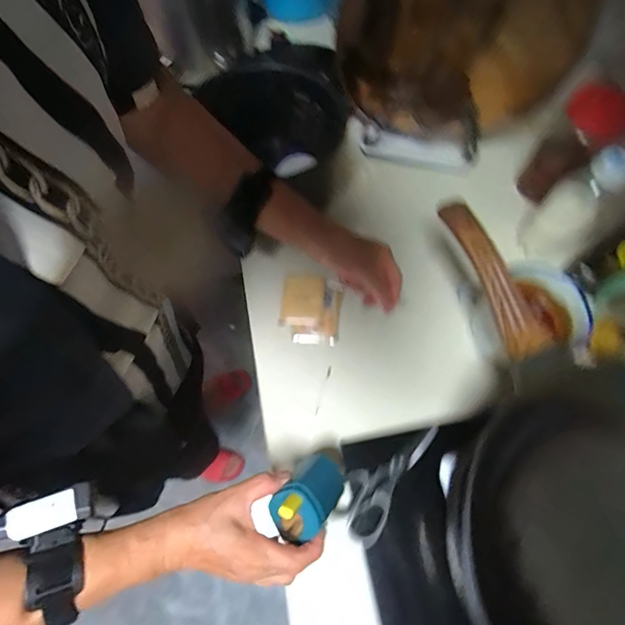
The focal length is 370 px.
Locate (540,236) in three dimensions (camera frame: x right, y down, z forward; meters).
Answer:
(0.374, -0.125, 0.613)

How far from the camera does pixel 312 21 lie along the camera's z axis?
31.44 inches

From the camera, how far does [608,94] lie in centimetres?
57.8

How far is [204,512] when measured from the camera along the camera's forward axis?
1.114 feet

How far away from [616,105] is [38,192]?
80.0cm

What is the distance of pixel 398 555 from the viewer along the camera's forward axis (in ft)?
1.688

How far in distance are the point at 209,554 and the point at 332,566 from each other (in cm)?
18.4

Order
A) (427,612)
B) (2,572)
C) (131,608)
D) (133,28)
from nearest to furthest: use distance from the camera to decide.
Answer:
(2,572) < (133,28) < (427,612) < (131,608)

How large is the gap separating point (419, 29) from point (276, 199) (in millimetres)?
503

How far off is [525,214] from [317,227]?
41.4 centimetres

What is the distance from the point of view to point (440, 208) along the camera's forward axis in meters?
0.425

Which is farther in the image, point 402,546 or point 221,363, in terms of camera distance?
point 221,363

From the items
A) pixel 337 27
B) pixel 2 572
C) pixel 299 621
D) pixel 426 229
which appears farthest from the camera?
pixel 337 27

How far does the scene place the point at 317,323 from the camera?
0.563m

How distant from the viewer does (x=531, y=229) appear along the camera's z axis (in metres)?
0.630

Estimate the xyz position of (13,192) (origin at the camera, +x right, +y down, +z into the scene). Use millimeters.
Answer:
(-154, -62, 192)

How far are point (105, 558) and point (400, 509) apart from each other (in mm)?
375

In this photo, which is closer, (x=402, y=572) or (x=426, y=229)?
(x=402, y=572)

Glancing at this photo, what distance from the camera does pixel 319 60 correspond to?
0.833 metres

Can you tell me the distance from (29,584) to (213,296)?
1117 mm

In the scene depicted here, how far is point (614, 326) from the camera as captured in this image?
58.4cm

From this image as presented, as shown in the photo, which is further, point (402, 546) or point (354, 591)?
point (402, 546)

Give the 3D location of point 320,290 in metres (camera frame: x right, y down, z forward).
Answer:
(0.013, -0.034, 0.574)
